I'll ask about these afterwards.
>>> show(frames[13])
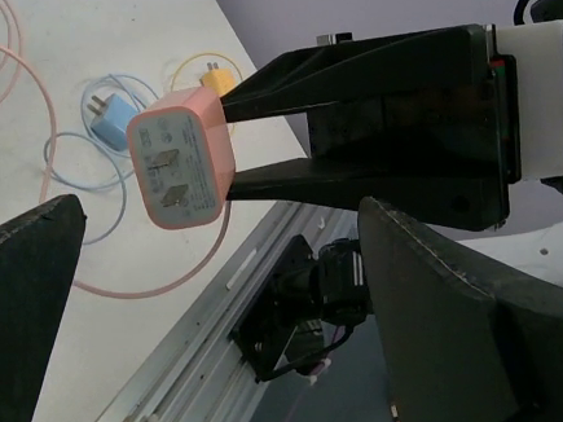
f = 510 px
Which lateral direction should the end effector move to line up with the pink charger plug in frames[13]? Left.
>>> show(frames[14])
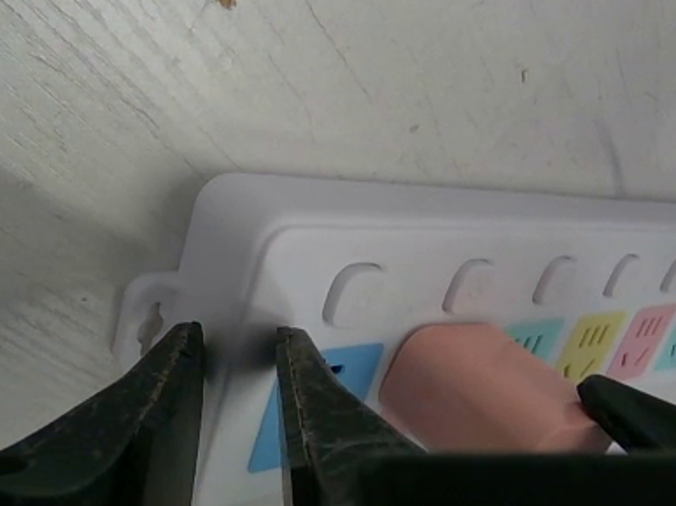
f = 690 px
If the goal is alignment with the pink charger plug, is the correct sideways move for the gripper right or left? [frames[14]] Right.
